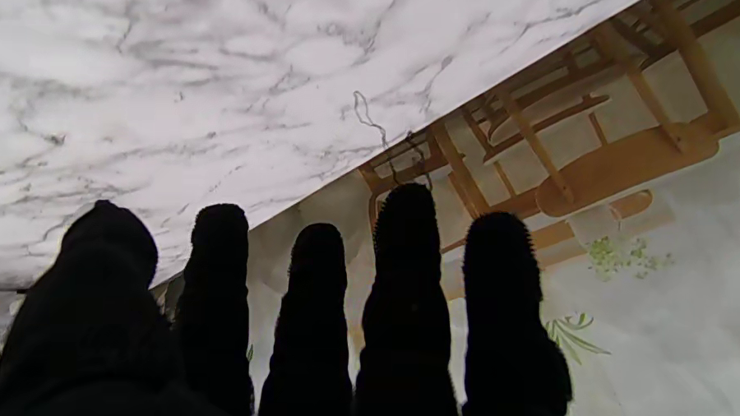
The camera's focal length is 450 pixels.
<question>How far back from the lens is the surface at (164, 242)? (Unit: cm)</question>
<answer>Along the camera's viewing axis, the surface at (164, 242) is 43.4 cm out.</answer>
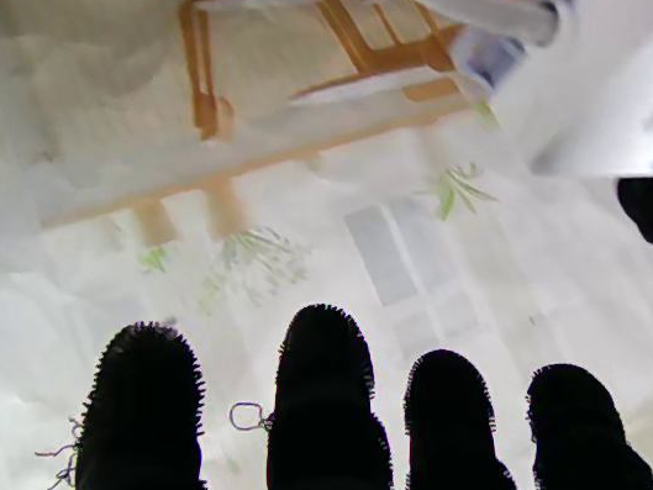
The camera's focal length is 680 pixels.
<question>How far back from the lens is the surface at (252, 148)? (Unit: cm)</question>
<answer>Along the camera's viewing axis, the surface at (252, 148) is 65.2 cm out.</answer>
